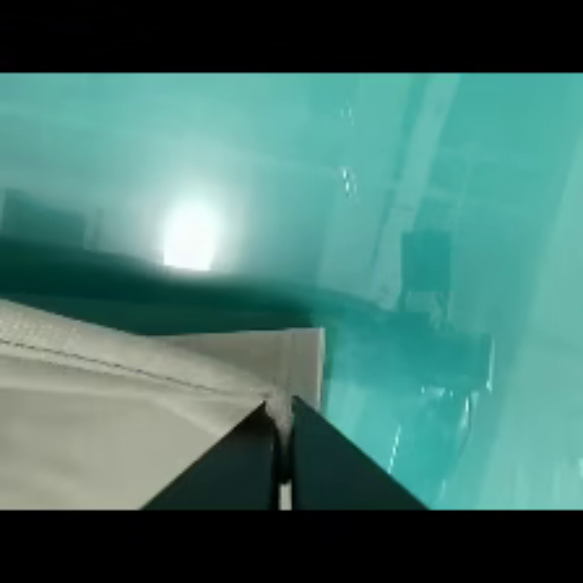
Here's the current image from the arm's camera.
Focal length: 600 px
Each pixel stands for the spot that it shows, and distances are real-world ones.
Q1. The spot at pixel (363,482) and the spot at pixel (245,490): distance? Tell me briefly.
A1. About 0.022 m, straight-line.

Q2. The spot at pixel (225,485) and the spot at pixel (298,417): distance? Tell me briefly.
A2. About 0.040 m, straight-line.

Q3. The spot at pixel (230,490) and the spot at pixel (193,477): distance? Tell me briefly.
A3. About 0.009 m, straight-line.

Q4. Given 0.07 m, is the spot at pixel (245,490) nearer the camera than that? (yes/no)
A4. no

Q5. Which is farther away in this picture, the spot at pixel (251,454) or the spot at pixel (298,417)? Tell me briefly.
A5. The spot at pixel (298,417) is deeper.

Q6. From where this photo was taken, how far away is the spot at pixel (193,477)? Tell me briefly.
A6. It's about 0.116 m away.

